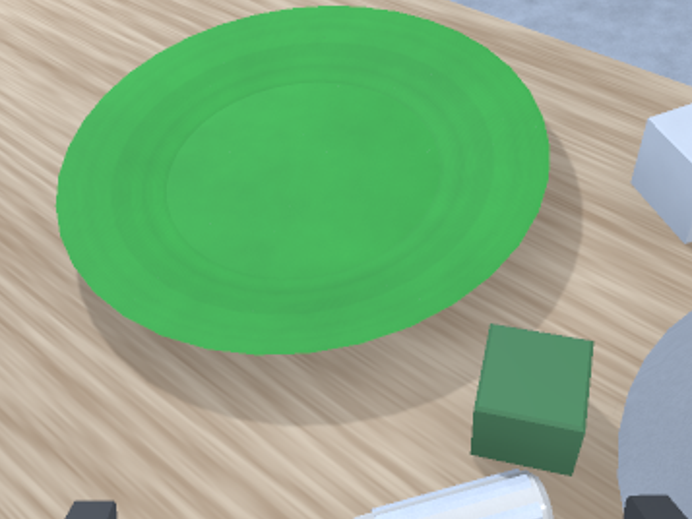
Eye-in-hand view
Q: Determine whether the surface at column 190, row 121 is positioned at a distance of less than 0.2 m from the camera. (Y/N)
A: N
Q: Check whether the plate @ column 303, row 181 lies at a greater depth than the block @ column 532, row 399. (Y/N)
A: Y
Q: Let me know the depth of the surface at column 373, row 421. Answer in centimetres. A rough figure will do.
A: 35 cm
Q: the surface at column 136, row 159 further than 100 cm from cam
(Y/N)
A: N
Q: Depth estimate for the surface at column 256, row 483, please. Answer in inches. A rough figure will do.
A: 13 in
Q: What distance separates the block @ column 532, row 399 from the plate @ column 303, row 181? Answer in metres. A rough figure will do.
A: 0.19 m
